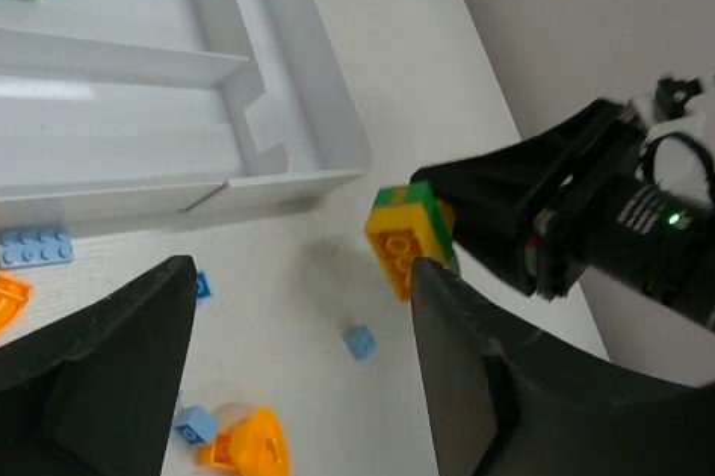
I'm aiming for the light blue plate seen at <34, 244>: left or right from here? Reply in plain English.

I'd say left.

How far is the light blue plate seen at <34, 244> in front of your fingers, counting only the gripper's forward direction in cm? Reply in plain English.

6.8cm from the fingertips.

